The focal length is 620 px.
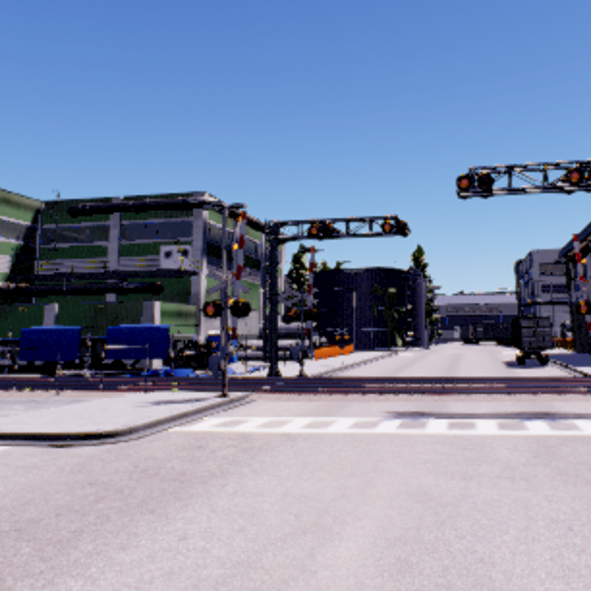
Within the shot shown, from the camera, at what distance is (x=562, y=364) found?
42.1m

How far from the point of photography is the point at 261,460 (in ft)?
46.4

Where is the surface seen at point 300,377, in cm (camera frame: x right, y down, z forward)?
(46, 415, 3379)

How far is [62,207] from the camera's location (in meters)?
59.4

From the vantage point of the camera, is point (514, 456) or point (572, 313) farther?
point (572, 313)

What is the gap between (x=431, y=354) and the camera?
7280cm

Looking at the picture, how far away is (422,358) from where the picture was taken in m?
63.1

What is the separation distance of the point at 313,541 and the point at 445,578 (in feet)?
6.63

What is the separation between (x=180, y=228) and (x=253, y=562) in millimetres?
49908

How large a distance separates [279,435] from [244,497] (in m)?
6.37

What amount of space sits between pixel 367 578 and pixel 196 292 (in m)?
48.6

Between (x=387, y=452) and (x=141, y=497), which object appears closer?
(x=141, y=497)

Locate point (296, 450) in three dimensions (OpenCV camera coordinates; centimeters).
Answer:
(12, 351, 1511)

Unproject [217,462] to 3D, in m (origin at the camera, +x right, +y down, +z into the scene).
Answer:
(-1.57, 3.47, 14.12)

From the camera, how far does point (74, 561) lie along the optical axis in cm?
841

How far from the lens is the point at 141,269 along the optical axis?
56773 millimetres

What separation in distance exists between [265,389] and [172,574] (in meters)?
19.7

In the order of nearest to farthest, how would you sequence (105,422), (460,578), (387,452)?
(460,578), (387,452), (105,422)

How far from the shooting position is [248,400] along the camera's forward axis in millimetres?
25935

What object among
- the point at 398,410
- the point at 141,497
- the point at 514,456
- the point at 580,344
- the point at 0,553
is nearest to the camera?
the point at 0,553

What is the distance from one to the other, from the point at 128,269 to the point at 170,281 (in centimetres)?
428

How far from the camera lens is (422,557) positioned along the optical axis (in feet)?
25.9

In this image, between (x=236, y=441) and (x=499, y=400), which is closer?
(x=236, y=441)
